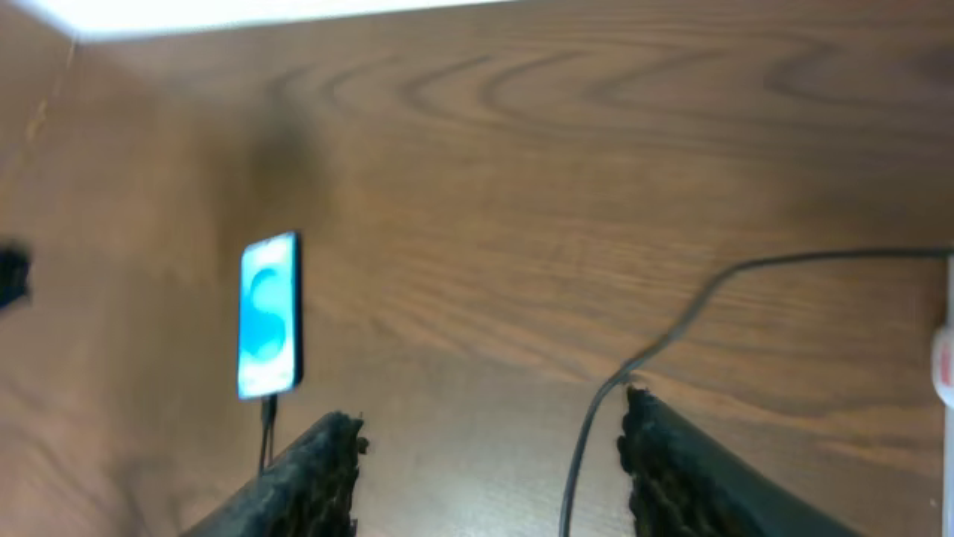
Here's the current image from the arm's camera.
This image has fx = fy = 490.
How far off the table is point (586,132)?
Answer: 0 mm
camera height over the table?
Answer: 374 mm
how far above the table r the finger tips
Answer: 281 mm
